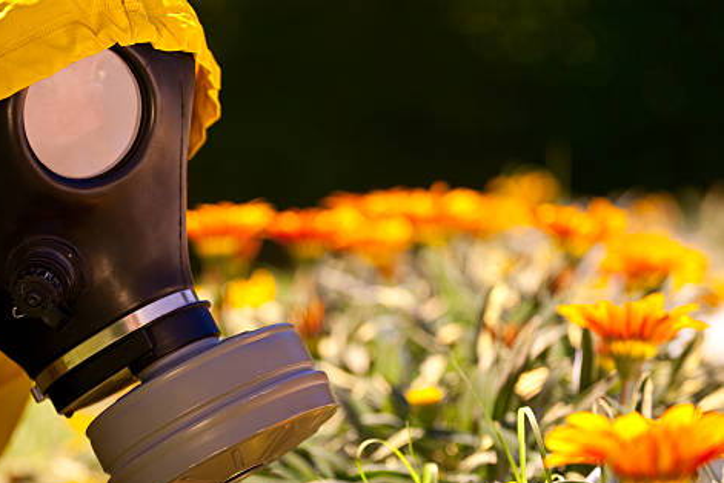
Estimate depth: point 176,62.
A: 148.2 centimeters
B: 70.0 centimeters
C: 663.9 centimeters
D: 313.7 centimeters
B
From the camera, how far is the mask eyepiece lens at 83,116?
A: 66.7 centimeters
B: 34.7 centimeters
A
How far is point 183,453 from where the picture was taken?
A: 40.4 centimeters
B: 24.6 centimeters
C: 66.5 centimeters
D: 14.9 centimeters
C
